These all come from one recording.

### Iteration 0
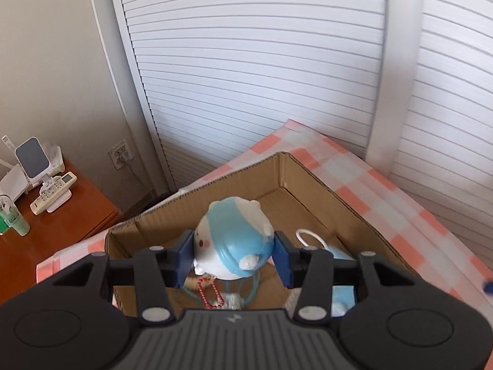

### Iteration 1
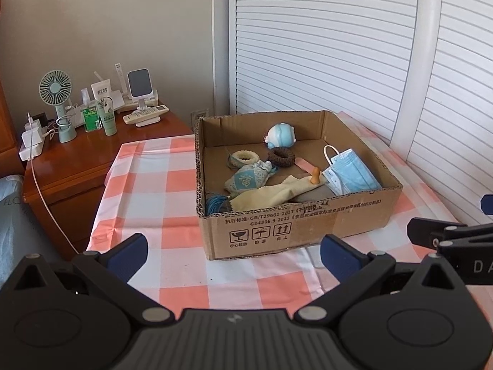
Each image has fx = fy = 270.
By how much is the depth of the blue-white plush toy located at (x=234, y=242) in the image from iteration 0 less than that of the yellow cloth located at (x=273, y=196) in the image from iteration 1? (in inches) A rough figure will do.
8 inches
